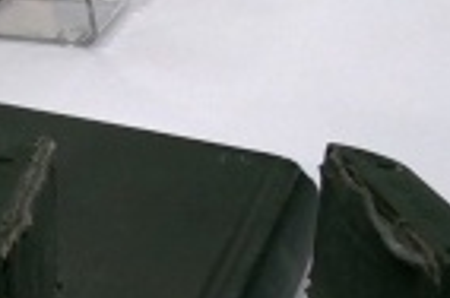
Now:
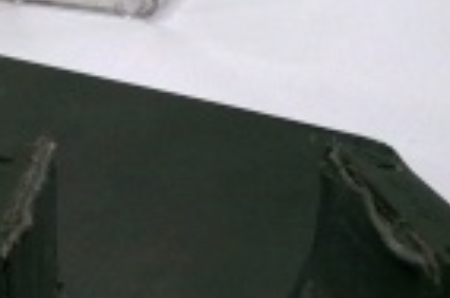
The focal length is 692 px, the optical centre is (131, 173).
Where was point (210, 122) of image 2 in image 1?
[128, 147]
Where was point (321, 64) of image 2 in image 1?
[250, 85]
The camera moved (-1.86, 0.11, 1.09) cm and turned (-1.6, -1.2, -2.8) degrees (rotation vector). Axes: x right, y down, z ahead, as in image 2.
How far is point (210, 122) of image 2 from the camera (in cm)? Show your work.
In image 1: (128, 147)
Lens distortion: small
Corrected for the turn = (128, 147) rotated by (1.6, 1.2, 2.8) degrees = (144, 128)
Parallax in x = 144 - 210 = -66 px
Pixels from centre = 144 - 131 = 13 px
Depth = (focal length · move right - pixels from centre · move ahead) / parallax = (692 · (-1.86) - 13 · 1.09) / (-66) = (-1287.12 - 14.17) / (-66) = -1301.29 / (-66) = 19.7 cm
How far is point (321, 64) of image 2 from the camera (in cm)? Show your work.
In image 1: (250, 85)
Lens distortion: small
Corrected for the turn = (250, 85) rotated by (1.6, 1.2, 2.8) degrees = (270, 71)
Parallax in x = 270 - 321 = -51 px
Pixels from centre = 270 - 131 = 139 px
Depth = (focal length · move right - pixels from centre · move ahead) / parallax = (692 · (-1.86) - 139 · 1.09) / (-51) = (-1287.12 - 151.51) / (-51) = -1438.63 / (-51) = 28.2 cm
